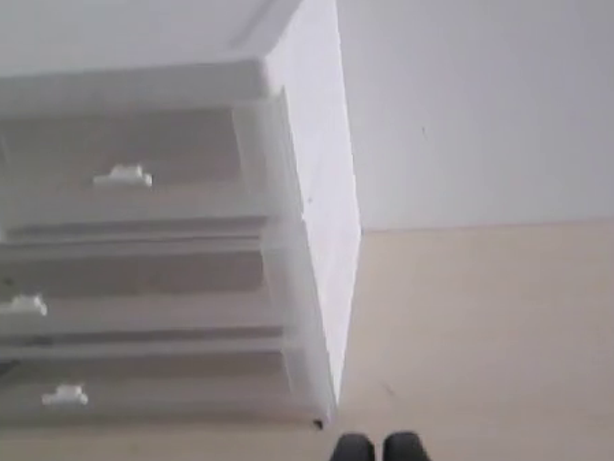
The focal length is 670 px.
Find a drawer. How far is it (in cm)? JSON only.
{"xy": [17, 293], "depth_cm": 41.6}
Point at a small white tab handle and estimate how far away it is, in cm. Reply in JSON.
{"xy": [123, 174], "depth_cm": 36.2}
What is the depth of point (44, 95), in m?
0.331
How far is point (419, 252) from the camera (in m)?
0.630
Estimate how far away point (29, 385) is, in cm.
47.1
